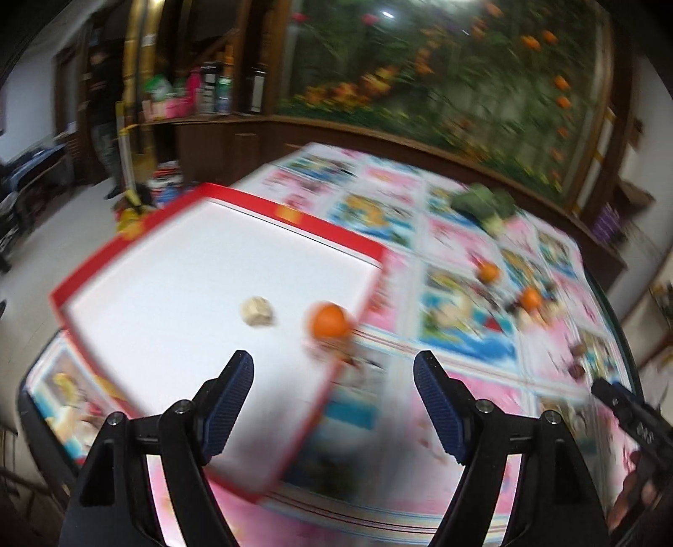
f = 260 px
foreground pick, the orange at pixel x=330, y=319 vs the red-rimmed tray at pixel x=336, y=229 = the orange
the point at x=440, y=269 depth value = 31 centimeters
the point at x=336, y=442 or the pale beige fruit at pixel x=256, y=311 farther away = the pale beige fruit at pixel x=256, y=311
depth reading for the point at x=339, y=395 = 18 centimeters
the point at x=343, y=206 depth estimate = 40 centimeters
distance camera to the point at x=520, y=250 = 41 centimeters
